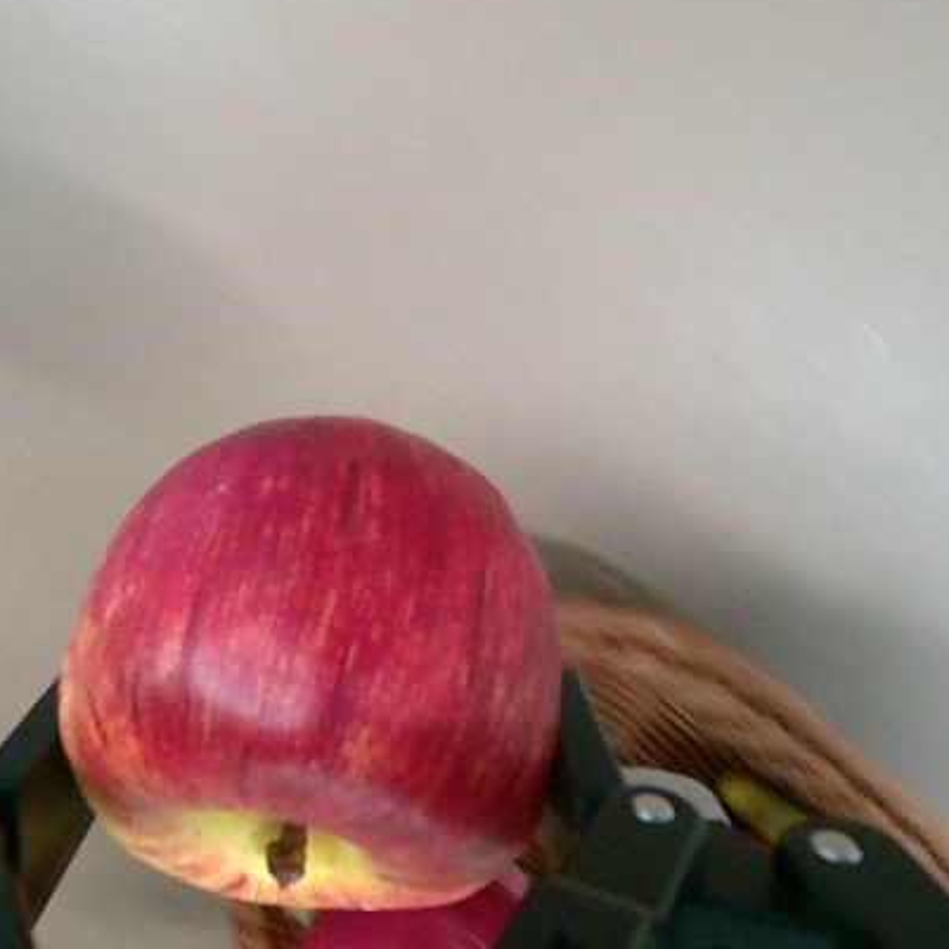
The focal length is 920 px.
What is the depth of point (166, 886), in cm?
41.5
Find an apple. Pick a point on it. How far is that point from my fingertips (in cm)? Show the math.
Where the fingertips would meet: pixel (321, 738), depth ~ 16.4 cm
Apple: pixel (311, 670), depth ~ 10.7 cm
Forward = object depth - fingertip depth = 10.7 - 16.4 = -5.7 cm
Right of the fingertips ~ 0.2 cm
Down from the fingertips ~ -3.0 cm
Distance = sqrt(forward**2 + right**2 + down**2) = sqrt((-5.7)**2 + 0.2**2 + (-3.0)**2) = 6.4 cm
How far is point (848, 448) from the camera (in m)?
0.36
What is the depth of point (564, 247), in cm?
35.2
